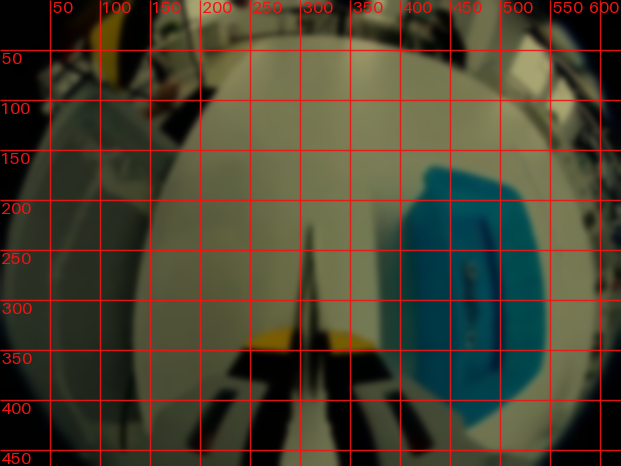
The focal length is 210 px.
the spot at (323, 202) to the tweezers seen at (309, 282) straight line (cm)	6.4
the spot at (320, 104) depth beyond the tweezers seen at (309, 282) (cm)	7.9
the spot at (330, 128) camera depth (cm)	19.7
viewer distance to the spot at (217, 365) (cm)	11.1
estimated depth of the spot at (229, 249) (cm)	14.4
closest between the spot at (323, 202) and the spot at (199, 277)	spot at (199, 277)
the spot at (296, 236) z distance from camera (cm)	14.9
